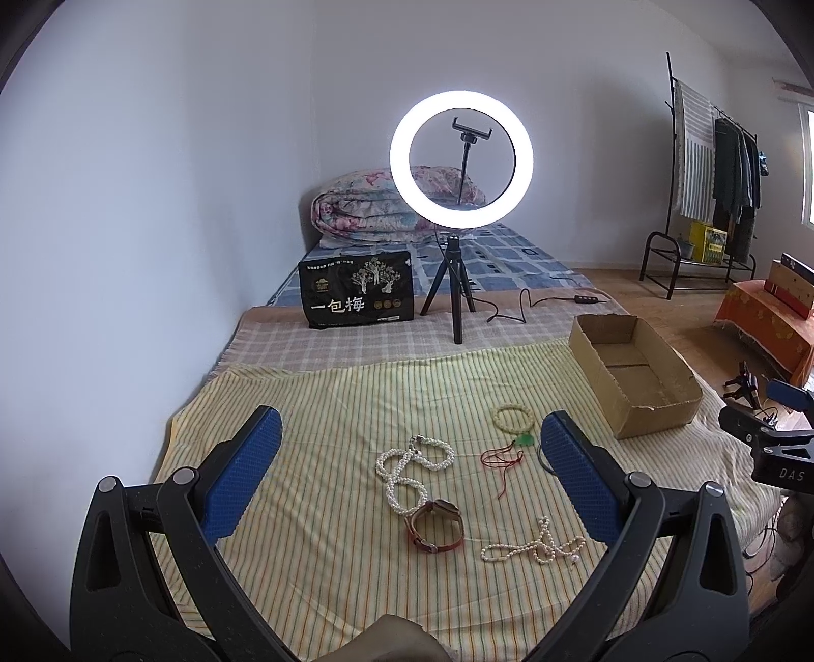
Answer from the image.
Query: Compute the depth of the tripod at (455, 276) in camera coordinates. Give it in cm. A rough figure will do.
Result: About 60 centimetres.
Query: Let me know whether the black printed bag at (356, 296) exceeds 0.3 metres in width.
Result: No.
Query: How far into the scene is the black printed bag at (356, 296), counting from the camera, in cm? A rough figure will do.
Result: Maybe 64 centimetres.
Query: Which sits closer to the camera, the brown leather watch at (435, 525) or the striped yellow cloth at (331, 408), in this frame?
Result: The brown leather watch is nearer the lens.
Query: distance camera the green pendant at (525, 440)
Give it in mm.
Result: The camera is 372 millimetres from the green pendant at (525, 440).
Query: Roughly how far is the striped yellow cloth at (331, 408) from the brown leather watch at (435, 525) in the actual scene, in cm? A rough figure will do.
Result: Best guess: 23 centimetres.
